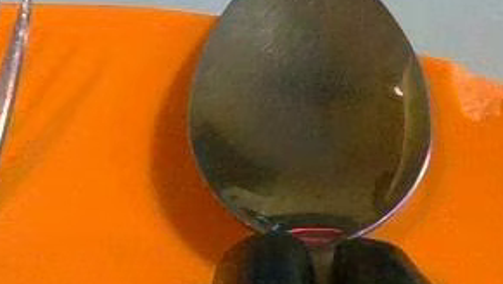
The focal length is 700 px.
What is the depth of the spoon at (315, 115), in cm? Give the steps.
True size ≈ 4.5 cm
Edges: (218, 18), (401, 201)
Apparent size = √((401 - 218)² + (201 - 18)²) = 259 px
Distance from the camera = focal length × true size / apparent size = 700 × 4.5 / 259 = 12.2 cm
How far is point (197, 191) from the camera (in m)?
0.118
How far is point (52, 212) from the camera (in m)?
0.118
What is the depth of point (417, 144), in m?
0.115
